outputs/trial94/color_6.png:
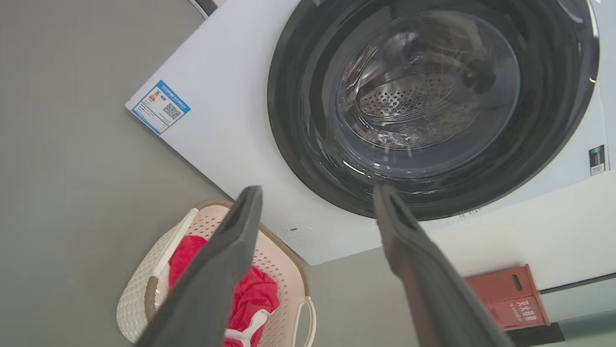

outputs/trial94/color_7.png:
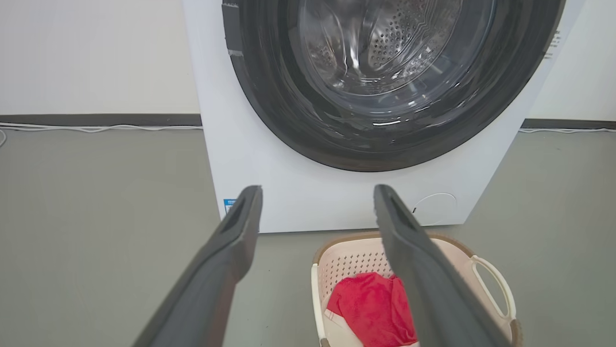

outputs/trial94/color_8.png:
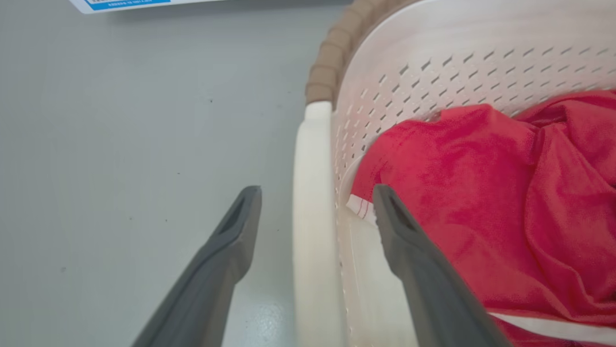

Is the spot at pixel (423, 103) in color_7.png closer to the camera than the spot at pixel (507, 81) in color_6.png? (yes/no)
no

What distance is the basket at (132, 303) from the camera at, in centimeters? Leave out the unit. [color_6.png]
41.7

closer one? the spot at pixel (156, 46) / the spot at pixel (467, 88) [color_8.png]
spot at pixel (467, 88)

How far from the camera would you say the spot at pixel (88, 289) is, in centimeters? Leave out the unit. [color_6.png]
45.9

